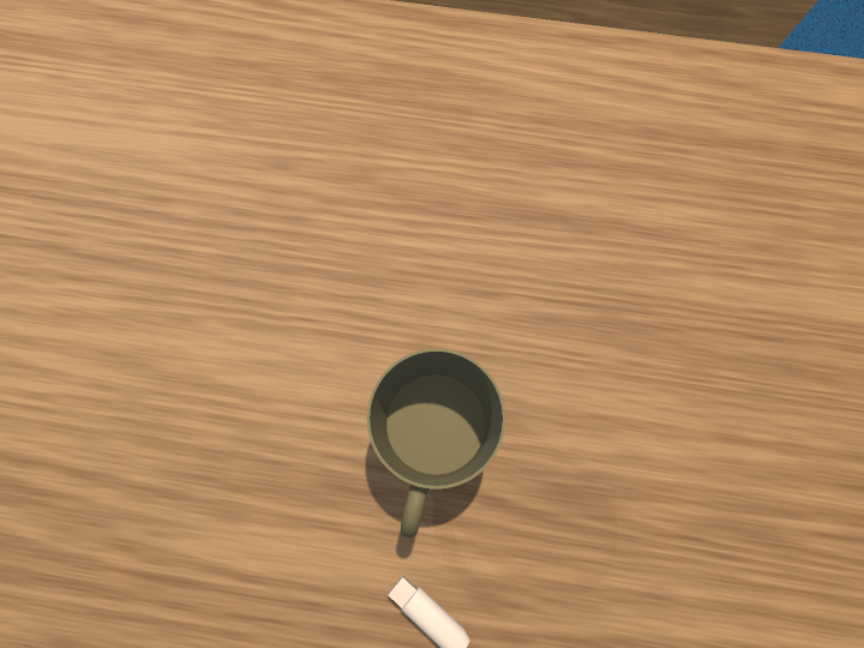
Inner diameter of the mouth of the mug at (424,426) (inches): 2.8
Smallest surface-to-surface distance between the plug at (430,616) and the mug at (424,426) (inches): 1.3
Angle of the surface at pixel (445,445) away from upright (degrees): 90
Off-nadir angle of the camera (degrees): 14
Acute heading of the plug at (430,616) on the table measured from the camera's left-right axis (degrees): 41
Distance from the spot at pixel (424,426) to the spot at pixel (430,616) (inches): 4.4
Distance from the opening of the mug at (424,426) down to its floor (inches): 2.5
